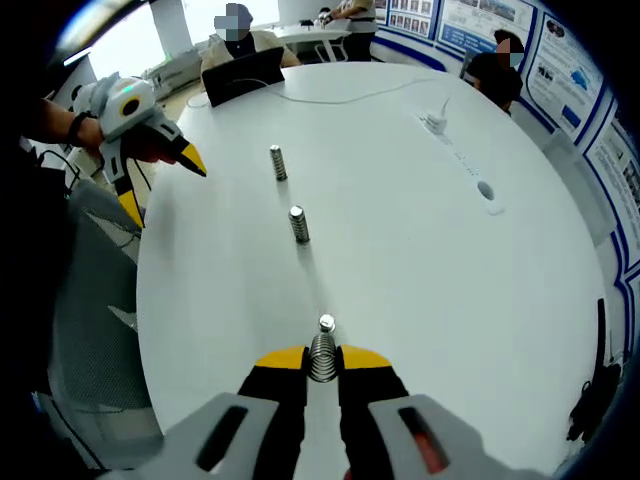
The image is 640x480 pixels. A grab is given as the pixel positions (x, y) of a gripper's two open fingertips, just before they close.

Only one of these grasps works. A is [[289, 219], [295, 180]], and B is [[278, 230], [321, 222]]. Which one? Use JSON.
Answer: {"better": "B", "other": "finger_hits_object"}

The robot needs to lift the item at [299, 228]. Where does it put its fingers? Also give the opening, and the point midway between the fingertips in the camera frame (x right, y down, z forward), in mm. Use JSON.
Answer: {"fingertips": [[298, 252], [302, 205]], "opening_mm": 58, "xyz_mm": [-25, -22, 222]}

